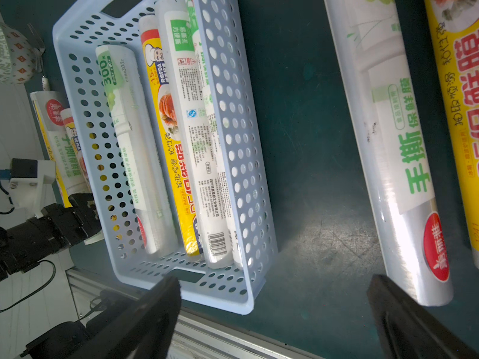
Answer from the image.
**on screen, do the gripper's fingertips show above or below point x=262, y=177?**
below

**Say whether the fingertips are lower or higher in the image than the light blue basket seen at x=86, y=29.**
lower

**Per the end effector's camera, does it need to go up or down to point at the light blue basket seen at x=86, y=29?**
up

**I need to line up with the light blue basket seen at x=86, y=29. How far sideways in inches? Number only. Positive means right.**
-9.7

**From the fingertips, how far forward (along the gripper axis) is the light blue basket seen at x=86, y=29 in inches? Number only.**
9.8

